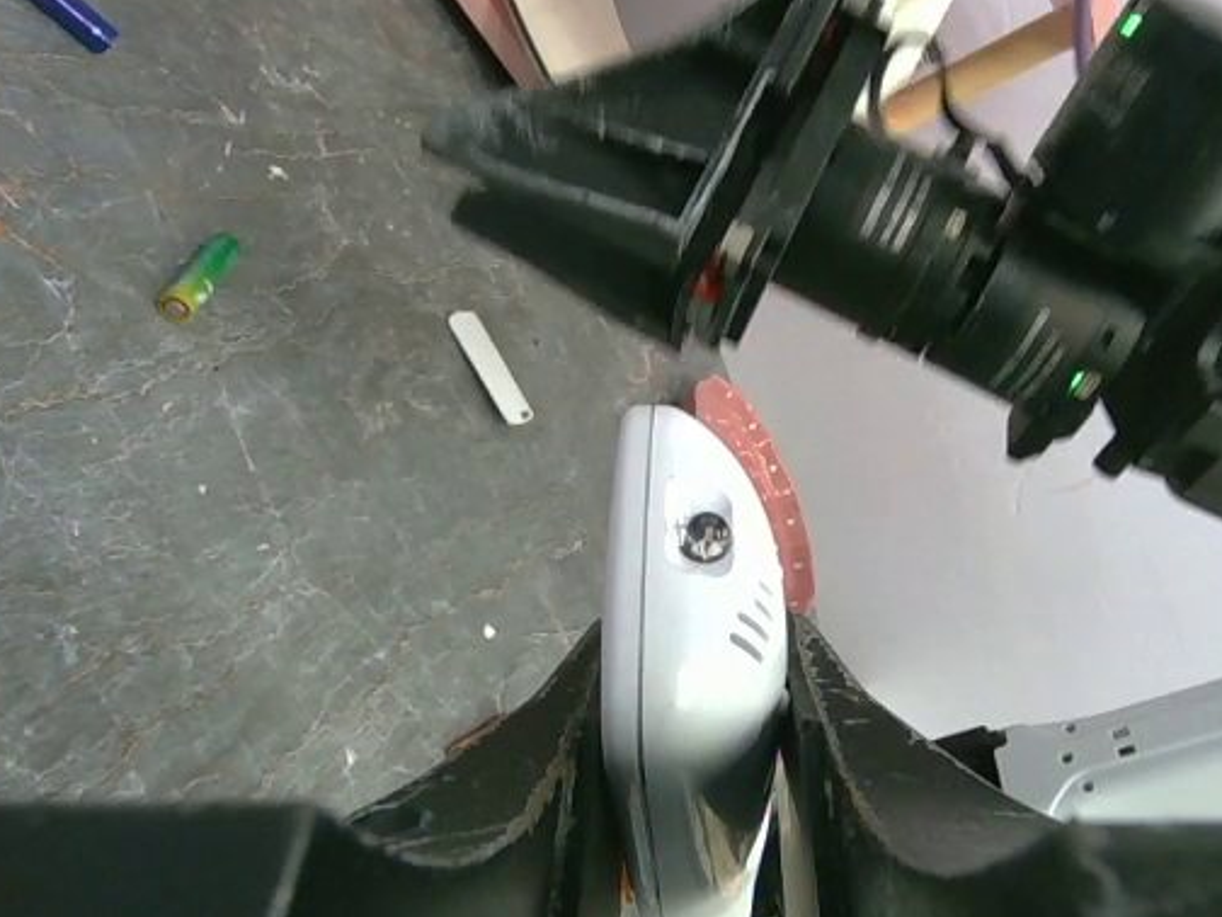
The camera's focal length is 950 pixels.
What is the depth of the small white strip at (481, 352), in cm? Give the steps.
True size: about 6.2 cm
Edges: (458, 313), (524, 423)
Size in the image = sqrt((524 - 458)^2 + (423 - 313)^2) = 128 px
Distance = focal length * true size / size in the image = 950 * 6.2 / 128 = 46.0 cm
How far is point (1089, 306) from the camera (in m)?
0.27
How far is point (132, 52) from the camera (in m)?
0.33
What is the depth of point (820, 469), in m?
0.86
